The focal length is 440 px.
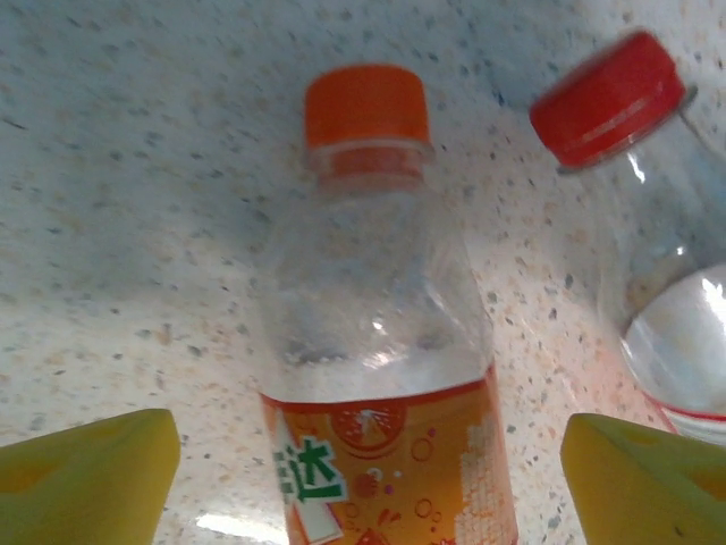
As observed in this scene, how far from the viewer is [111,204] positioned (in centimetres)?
11.9

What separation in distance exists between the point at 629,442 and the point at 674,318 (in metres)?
0.091

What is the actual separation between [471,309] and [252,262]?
67mm

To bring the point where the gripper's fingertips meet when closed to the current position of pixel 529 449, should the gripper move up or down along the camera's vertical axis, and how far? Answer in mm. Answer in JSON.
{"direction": "down", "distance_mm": 24}

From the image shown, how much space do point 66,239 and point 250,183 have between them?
51 millimetres

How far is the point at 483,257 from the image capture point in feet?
0.448

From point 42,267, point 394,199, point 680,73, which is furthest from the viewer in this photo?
point 680,73

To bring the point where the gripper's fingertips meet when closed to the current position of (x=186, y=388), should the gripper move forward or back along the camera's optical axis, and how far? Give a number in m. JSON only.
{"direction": "forward", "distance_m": 0.033}

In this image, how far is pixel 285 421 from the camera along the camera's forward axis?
88 mm

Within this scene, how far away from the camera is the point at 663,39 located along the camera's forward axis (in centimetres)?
13.9

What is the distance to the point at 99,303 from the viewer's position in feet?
0.396

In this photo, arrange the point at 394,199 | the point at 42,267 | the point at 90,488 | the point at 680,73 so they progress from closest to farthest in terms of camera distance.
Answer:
1. the point at 90,488
2. the point at 394,199
3. the point at 42,267
4. the point at 680,73

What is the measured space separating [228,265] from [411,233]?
5.8 cm

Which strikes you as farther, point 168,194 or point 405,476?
point 168,194

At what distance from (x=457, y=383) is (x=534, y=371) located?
6.9 cm

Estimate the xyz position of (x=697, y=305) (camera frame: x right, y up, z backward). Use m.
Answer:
(0.110, -0.011, -0.143)

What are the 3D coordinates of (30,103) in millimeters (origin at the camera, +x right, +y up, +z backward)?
(-86, 44, -113)

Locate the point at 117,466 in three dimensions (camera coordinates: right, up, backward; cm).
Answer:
(-4.1, -3.3, -7.4)

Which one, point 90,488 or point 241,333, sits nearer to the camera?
point 90,488

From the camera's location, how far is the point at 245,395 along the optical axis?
12.9cm

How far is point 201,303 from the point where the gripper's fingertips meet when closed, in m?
0.062

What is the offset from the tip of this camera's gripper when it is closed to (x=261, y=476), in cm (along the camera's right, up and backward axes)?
(-3.2, -2.7, -3.9)

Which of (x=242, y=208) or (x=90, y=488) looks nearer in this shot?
(x=90, y=488)

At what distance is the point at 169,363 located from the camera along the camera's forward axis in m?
0.125

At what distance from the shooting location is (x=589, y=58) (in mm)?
136

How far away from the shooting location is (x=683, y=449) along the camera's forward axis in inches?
2.82

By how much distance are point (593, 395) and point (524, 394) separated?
1.00 inches
